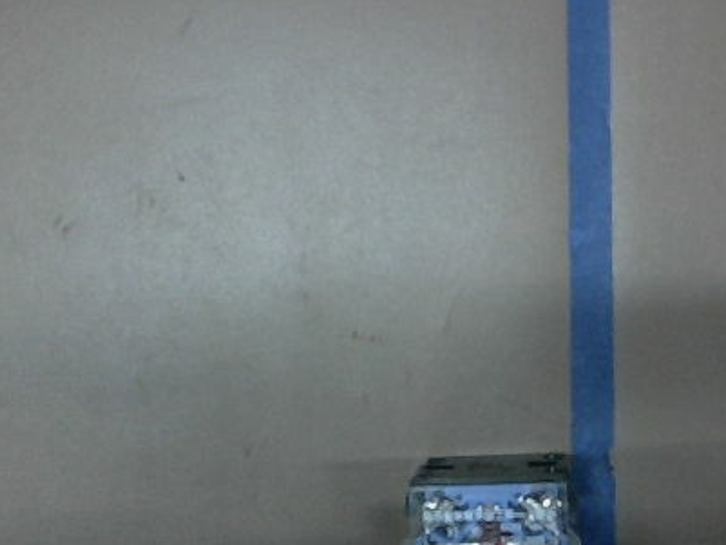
1. So how far is the spot at 80,276 from the spot at 486,229? I need it in centimeters.
~10.2 cm.
2. How far does the camera sit from the spot at 80,276? I need it in centimeters.
~21.7 cm.
3. Any idea how far the spot at 28,263 is from the spot at 46,449? I need it in centimeters.
~4.7 cm.
4. I'd like the distance from the camera to the spot at 46,449. I need it in centimeters.
~21.9 cm.
5. Depth reading at the spot at 102,457? I need it in centimeters.
~21.6 cm.
6. What's the distance from my viewpoint to the spot at 225,393? I need it in centimeters.
~21.0 cm.
7. the depth at the spot at 297,93? I need it in centimeters.
~20.7 cm.
